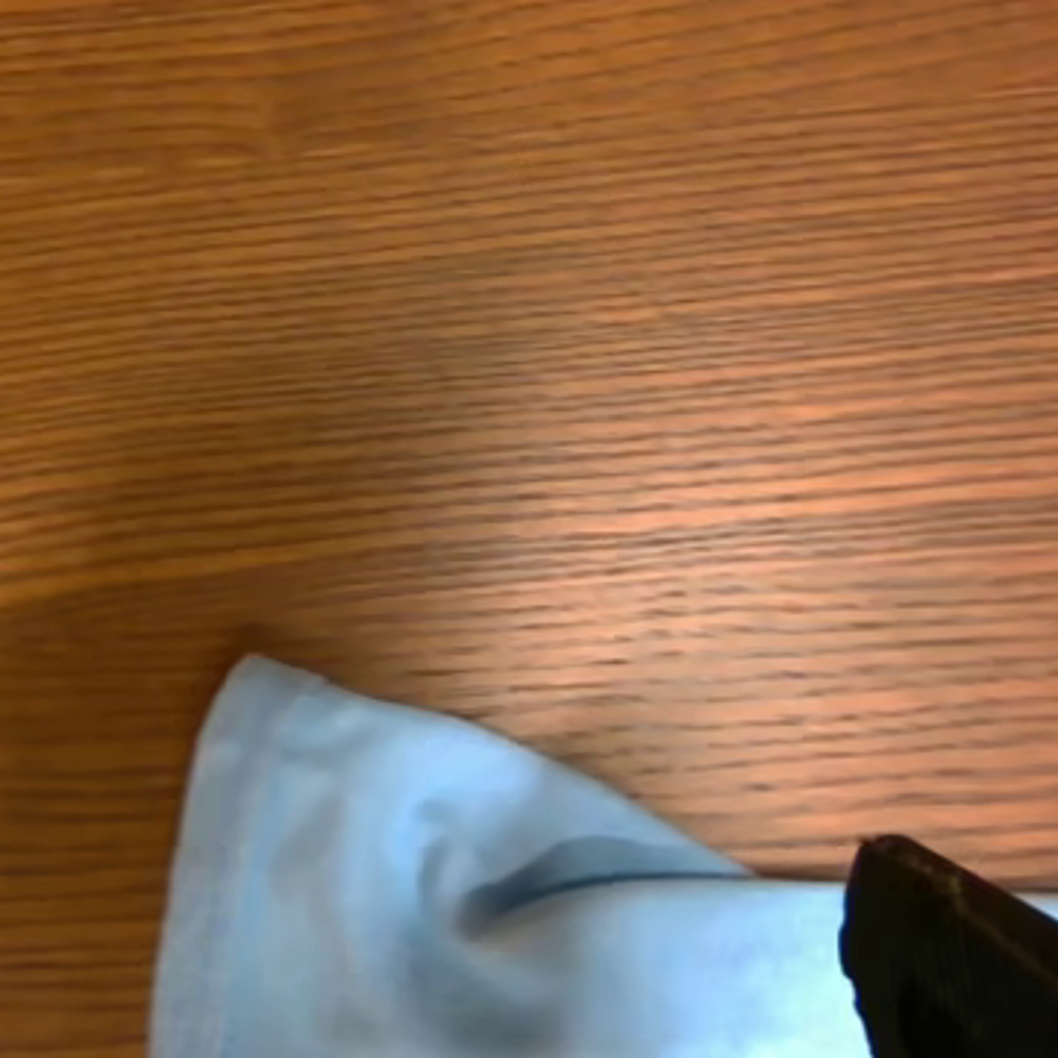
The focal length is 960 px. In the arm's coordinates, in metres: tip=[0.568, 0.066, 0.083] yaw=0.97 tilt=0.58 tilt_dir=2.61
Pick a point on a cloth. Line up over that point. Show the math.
Cloth: pixel (436, 906)
Spot straight below the gripper: (429, 768)
Error right in the image ≈ 0.001 m
Error up in the image ≈ -0.025 m
Image right, in the arm's axes = (cos(yaw), sin(yaw)) = (cos(0.97), sin(0.97)) = (0.565, 0.825)
Image up, in the arm's axes = (-sin(yaw), cos(yaw)) = (-0.825, 0.565)
Move = error right · image right + error up · image up = 0.001 · (0.565, 0.825) + (-0.025) · (-0.825, 0.565) = (0.021, -0.013) m
New position = tip + move = (0.568, 0.066) + (0.021, -0.013) = (0.589, 0.053) m
Length of the move = √(0.021² + (-0.013)²) = 0.025 m
Lined up before moving (within 0.02 m)? 0.025 ≥ 0.02, so no
